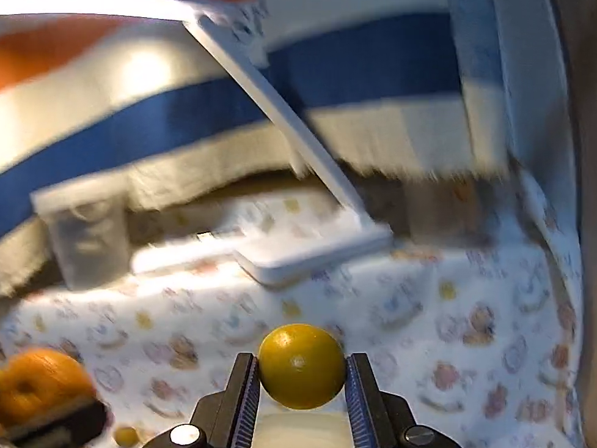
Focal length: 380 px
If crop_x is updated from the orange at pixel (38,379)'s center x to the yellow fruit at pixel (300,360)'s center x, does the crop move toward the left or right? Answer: Right.
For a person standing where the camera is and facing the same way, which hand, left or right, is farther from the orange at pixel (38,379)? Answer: Right.
